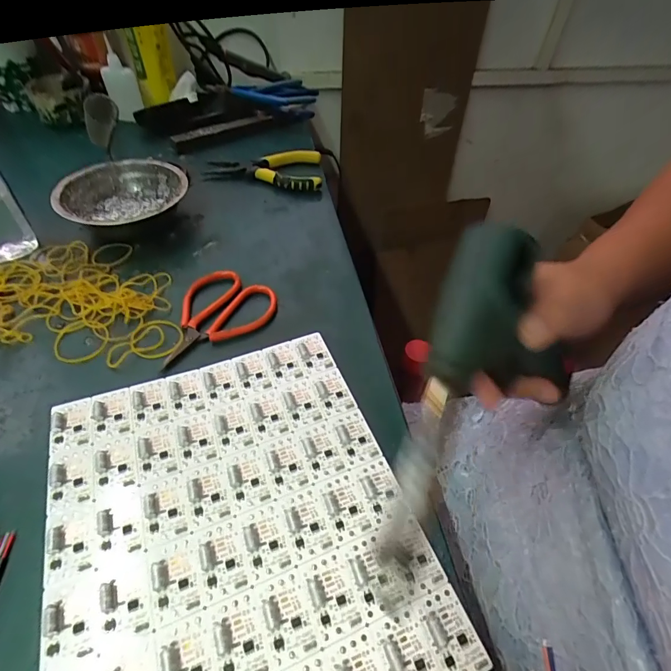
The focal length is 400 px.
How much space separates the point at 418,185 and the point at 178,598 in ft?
3.14

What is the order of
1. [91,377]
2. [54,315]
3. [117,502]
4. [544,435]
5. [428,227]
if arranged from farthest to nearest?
[428,227] → [54,315] → [91,377] → [544,435] → [117,502]

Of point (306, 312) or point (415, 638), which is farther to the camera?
point (306, 312)

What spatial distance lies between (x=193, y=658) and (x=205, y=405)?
14.7 cm

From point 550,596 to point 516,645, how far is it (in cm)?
3.6

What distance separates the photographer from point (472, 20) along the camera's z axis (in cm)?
52.2

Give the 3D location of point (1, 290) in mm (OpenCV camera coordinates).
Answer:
(-295, -40, 353)

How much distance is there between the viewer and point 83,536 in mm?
230

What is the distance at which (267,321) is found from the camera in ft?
1.14

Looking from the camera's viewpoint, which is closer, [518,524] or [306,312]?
[518,524]

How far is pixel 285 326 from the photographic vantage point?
349 mm

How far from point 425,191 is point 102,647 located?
1.02m

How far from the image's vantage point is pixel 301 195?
18.98 inches

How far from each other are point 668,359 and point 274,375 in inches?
9.47

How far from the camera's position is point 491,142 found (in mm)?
731

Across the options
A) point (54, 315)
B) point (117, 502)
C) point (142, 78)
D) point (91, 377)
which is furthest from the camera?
point (142, 78)

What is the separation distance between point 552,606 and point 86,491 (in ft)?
0.92

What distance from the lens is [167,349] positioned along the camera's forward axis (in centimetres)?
33.0

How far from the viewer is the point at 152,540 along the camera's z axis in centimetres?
23.1

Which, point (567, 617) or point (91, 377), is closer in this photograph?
point (567, 617)

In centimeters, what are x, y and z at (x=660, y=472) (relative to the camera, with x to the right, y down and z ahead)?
(13.5, 5.7, 16.6)

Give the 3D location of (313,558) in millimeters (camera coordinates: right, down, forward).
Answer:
(-13, 129, 230)

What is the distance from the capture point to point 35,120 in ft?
1.94
